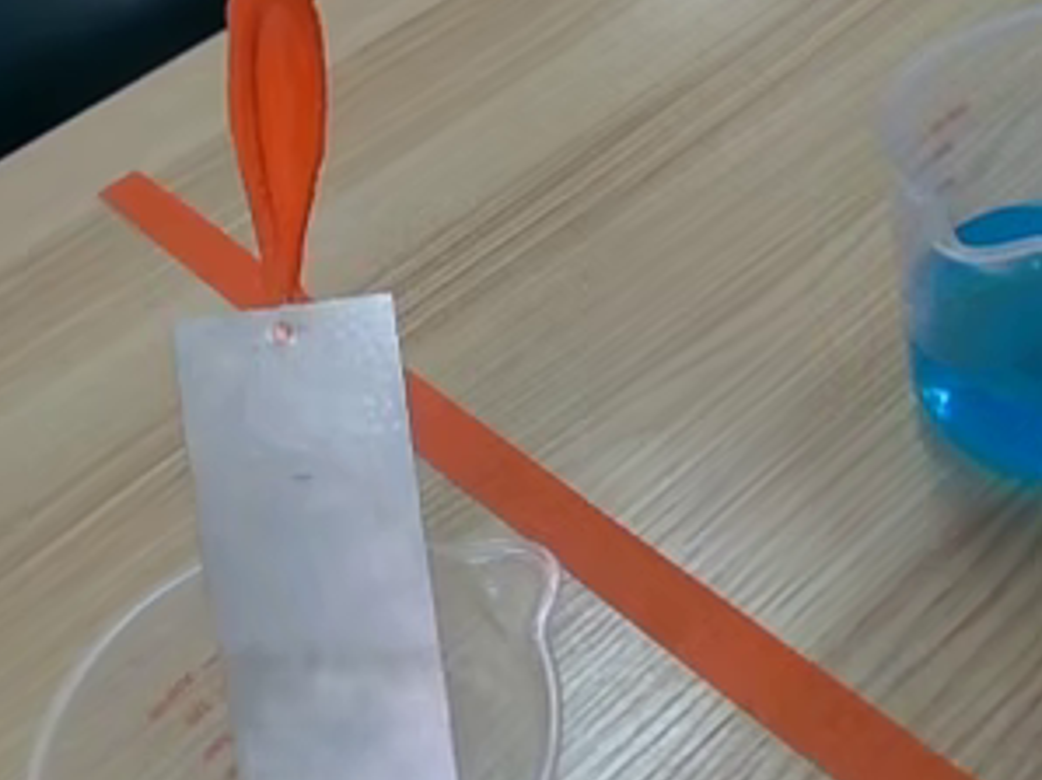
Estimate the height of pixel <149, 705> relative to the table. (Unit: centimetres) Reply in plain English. It's 6.9cm up.
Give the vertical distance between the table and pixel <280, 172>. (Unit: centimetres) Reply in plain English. It's 14.5cm up.
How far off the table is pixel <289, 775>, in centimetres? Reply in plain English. It's 5.5cm up.
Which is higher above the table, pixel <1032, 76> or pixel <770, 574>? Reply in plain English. Pixel <1032, 76> is higher.
